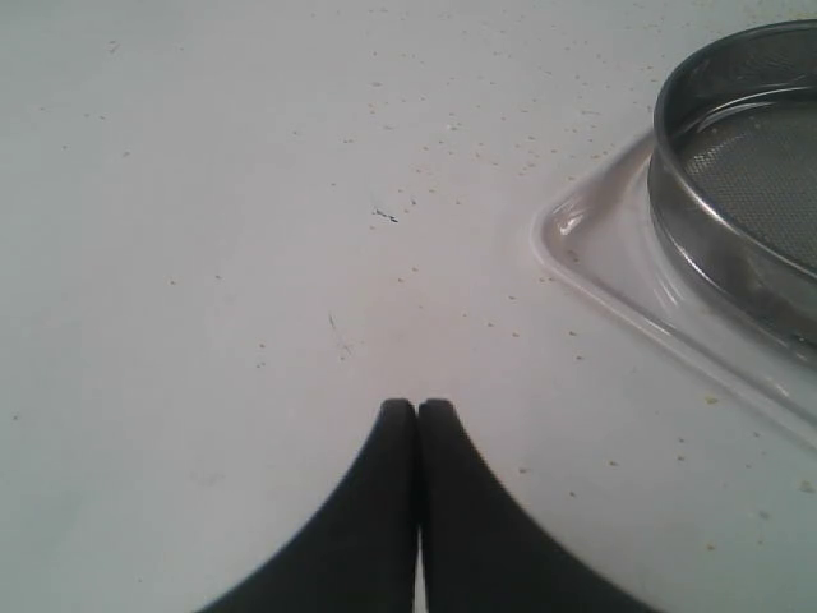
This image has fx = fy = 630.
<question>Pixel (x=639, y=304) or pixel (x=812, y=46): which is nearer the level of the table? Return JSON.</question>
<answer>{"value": "pixel (x=639, y=304)"}</answer>
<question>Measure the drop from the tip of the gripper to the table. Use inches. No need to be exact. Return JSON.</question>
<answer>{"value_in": 4}</answer>
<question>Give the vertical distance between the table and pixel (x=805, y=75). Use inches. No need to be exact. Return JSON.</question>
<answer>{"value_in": 1}</answer>
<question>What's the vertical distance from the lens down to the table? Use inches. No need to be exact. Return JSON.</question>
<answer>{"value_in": 8}</answer>
